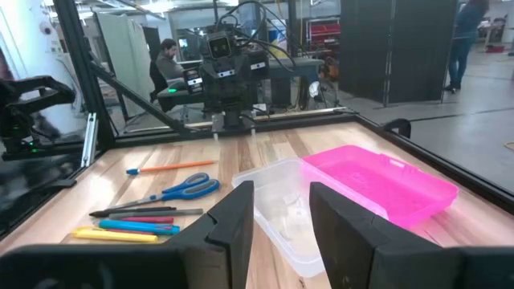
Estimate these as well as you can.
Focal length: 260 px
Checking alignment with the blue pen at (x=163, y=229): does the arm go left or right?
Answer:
It's left for the blue pen at (x=163, y=229).
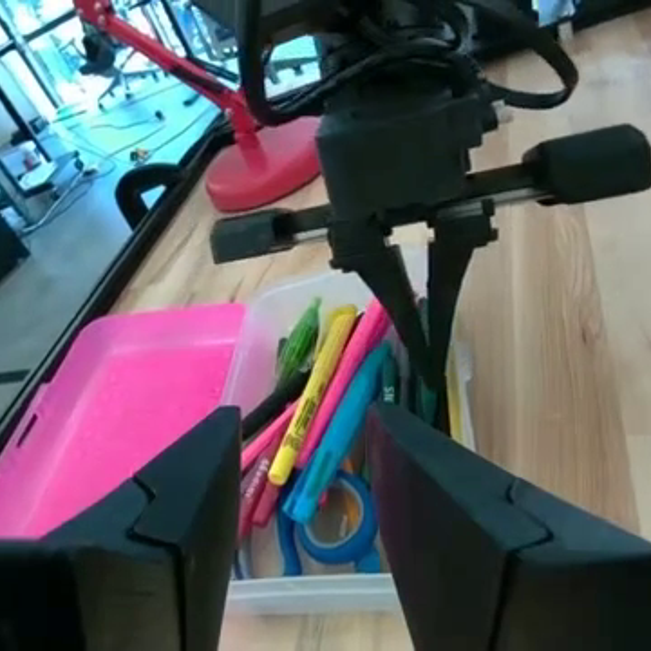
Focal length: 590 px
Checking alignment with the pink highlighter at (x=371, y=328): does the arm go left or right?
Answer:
It's right for the pink highlighter at (x=371, y=328).
